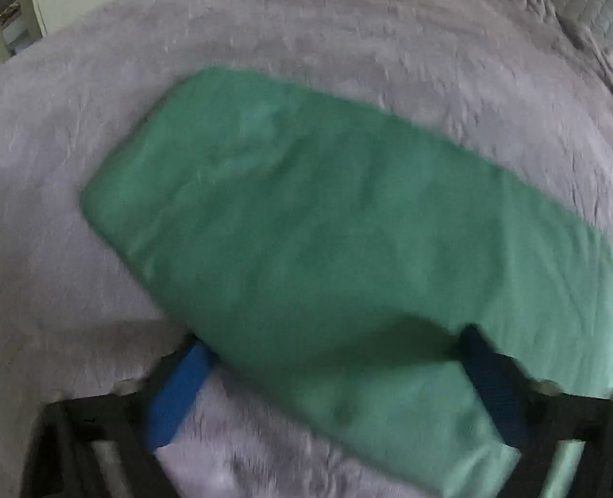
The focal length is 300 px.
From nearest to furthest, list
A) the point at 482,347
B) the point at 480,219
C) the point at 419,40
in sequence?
the point at 482,347 < the point at 480,219 < the point at 419,40

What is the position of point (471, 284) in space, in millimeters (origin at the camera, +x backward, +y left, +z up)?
(-110, -68, -15)

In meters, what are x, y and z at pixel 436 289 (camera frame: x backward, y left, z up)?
(-0.109, -0.051, -0.016)

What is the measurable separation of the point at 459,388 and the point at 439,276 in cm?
4.7

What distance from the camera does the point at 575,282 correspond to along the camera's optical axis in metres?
0.114

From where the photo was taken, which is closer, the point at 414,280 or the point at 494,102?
the point at 414,280

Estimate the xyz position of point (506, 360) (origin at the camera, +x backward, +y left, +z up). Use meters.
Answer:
(-0.073, -0.062, -0.036)

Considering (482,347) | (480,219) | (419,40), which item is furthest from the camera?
(419,40)

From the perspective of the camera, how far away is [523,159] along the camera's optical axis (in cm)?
14.1

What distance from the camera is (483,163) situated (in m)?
0.137

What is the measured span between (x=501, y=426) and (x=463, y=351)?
0.037 m

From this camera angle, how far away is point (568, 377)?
0.092 metres

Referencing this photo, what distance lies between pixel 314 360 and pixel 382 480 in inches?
2.39

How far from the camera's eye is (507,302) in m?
0.107

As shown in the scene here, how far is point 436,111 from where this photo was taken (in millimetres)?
148

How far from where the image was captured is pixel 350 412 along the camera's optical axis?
0.304ft

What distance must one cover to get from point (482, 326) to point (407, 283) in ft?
0.125

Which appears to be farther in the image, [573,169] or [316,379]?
[573,169]

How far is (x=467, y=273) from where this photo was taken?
11.2 centimetres

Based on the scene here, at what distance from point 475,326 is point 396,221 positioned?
53 millimetres

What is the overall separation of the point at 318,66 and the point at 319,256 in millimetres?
120

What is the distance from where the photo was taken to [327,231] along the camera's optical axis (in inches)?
4.52

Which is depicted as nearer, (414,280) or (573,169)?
(414,280)
